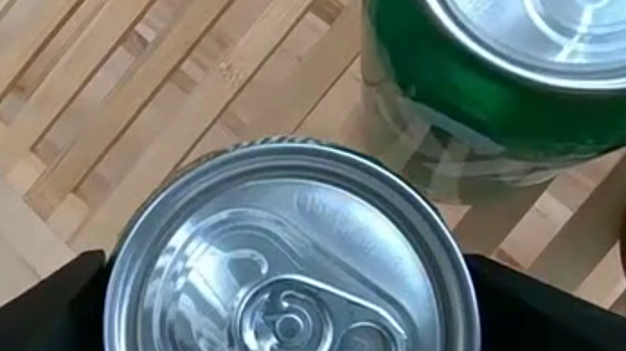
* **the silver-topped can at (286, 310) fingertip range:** 2.2 cm
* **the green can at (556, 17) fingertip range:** 6.0 cm
